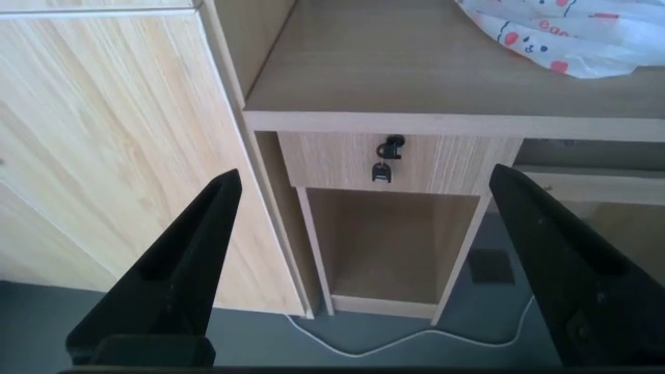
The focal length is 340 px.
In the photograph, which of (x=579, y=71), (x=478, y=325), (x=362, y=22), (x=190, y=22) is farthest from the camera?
(x=478, y=325)

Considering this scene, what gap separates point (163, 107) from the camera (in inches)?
15.30

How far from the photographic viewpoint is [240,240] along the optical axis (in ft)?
1.962

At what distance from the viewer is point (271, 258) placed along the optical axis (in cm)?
63.6

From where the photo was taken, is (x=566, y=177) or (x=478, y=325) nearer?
(x=566, y=177)

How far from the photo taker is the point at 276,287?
28.90 inches

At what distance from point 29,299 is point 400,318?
1.092m

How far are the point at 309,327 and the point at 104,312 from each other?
35.31 inches

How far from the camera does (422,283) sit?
2.755 ft

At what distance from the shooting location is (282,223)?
56.5cm

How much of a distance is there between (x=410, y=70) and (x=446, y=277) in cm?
46.7

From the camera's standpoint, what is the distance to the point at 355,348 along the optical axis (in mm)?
877

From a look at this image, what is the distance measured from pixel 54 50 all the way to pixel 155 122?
0.383 feet

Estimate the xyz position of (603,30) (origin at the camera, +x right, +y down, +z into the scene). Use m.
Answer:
(0.273, -0.169, 0.335)

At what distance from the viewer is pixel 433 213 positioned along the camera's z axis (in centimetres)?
92.8

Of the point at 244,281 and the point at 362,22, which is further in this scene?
the point at 244,281

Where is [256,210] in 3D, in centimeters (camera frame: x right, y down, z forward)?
(-11.9, 2.2, 52.1)

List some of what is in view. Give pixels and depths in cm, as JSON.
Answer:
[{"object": "bag", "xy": [540, 35], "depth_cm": 37.6}, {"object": "keyed drawer", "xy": [387, 164], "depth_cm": 41.3}]
